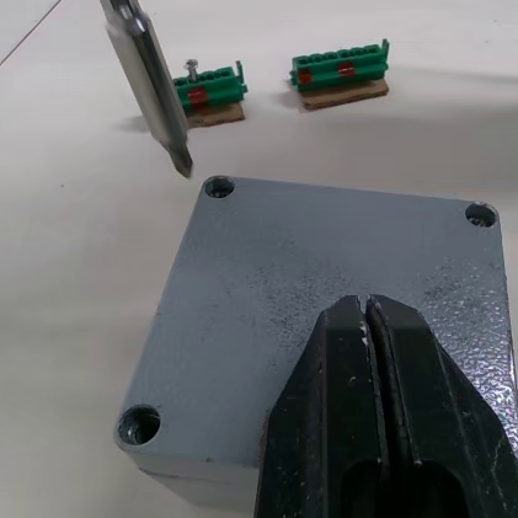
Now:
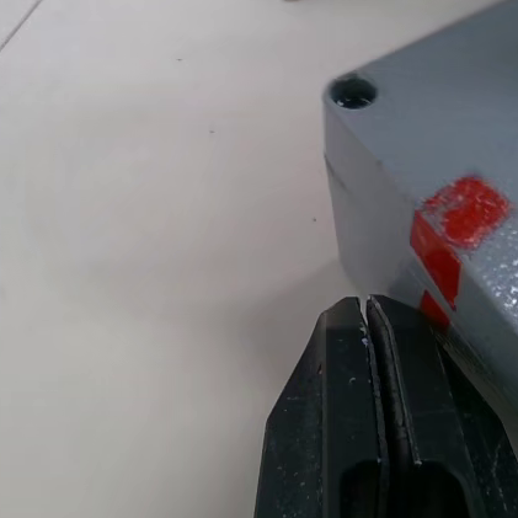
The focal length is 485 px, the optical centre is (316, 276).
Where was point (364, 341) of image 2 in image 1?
on the gripper
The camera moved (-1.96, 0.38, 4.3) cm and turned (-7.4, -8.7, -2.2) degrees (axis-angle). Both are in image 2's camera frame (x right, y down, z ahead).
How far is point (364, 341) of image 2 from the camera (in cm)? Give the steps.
Match in image 1: it moves with the camera, so can't triangulate
Estimated depth ≈ 7.5 cm
